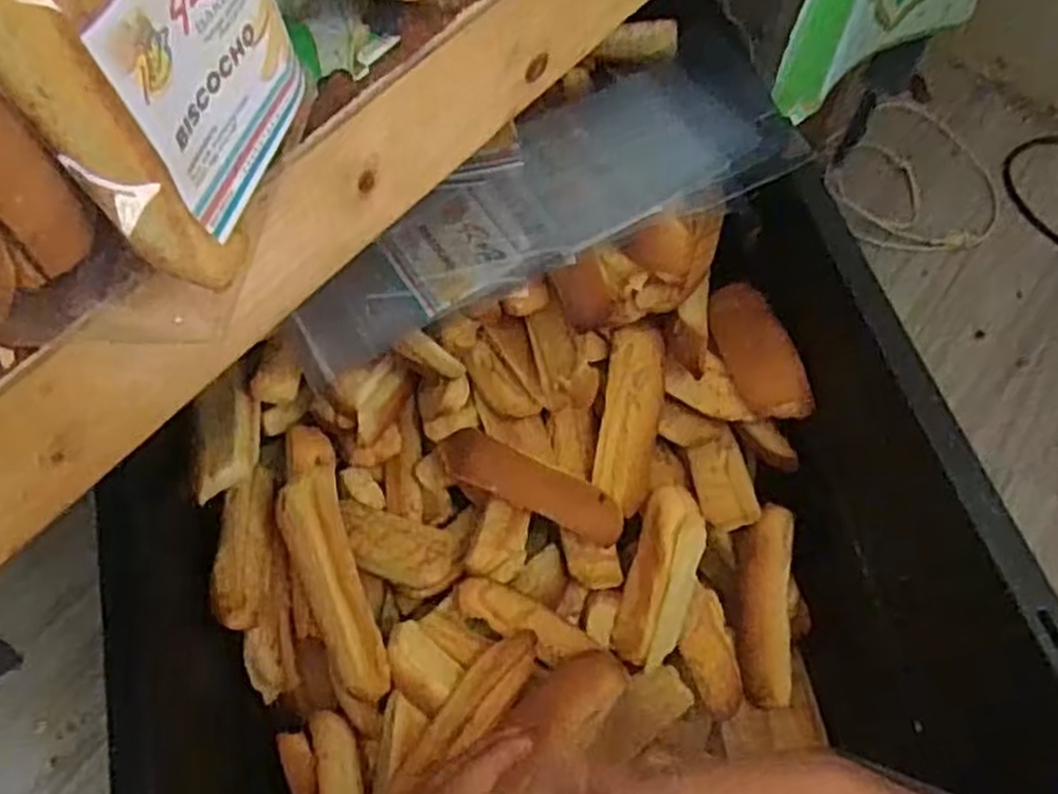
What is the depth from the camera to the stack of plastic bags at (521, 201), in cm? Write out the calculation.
Edges: (294, 320), (772, 102)
Actual size parallel to the image plane ≈ 35.9 cm
Apparent size = √((772 − 294)² + (320 − 102)²) = 525 px
Focal length ≈ 850 px
Depth = focal length × actual size ÷ apparent size = 850 × 35.9 ÷ 525 = 58.1 cm
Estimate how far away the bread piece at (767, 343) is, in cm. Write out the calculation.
Edges: (731, 283), (800, 419)
Actual size parallel to the image plane ≈ 11.3 cm
Apparent size = √((800 − 731)² + (419 − 283)²) = 153 px
Depth = focal length × actual size ÷ apparent size = 850 × 11.3 ÷ 153 = 62.8 cm
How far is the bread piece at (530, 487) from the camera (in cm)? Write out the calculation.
Edges: (440, 443), (622, 529)
Actual size parallel to the image plane ≈ 14.2 cm
Apparent size = √((622 − 440)² + (529 − 443)²) = 201 px
Depth = focal length × actual size ÷ apparent size = 850 × 14.2 ÷ 201 = 60.0 cm
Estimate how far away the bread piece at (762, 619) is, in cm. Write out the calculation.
Edges: (768, 504), (766, 708)
Actual size parallel to the image plane ≈ 15.5 cm
Apparent size = √((768 − 766)² + (708 − 504)²) = 204 px
Depth = focal length × actual size ÷ apparent size = 850 × 15.5 ÷ 204 = 64.6 cm
